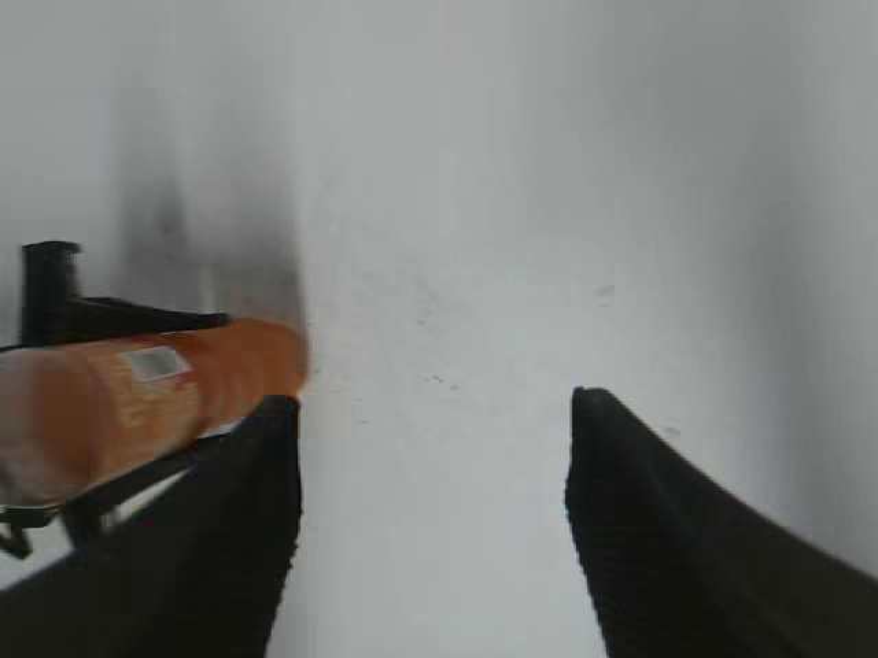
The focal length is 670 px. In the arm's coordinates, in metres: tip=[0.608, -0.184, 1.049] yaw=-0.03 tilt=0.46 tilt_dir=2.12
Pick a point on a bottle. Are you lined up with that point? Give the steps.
Bottle: pixel (152, 392)
Where the gripper would land: (551, 328)
Gap right in the picture ≈ -0.158 m
Gap up in the picture ≈ -0.021 m
Picture right, in the arm's axes = (cos(yaw), sin(yaw)) = (cos(-0.03), sin(-0.03)) = (1.000, -0.030)
Picture up, in the arm's axes = (-sin(yaw), cos(yaw)) = (0.030, 1.000)
Move = gap right × picture right + gap up × picture up = -0.158 × (1.000, -0.030) + (-0.021) × (0.030, 1.000) = (-0.159, -0.016) m
Goal = tip + move = (0.608, -0.184) + (-0.159, -0.016) = (0.449, -0.200) m
Distance to move = √((-0.159)² + (-0.016)²) = 0.160 m
Lined up (within 0.02 m)? 0.160 ≥ 0.02, so no
